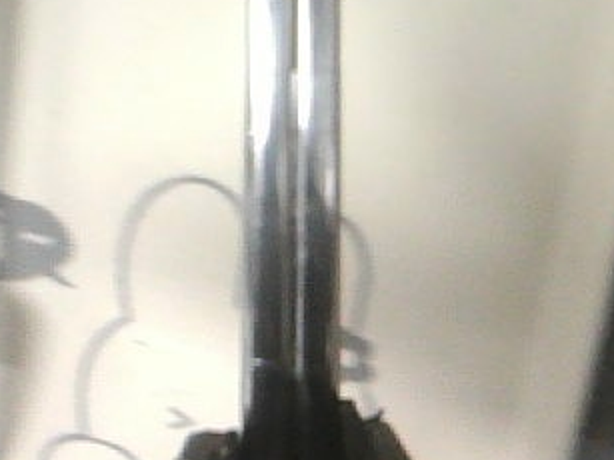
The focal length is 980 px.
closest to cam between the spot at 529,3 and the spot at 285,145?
The spot at 285,145

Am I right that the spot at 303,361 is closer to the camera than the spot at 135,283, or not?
Yes

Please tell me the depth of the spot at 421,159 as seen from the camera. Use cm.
Approx. 17.9 centimeters

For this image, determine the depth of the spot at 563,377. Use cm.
Approx. 17.8 centimeters

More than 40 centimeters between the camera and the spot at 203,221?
No

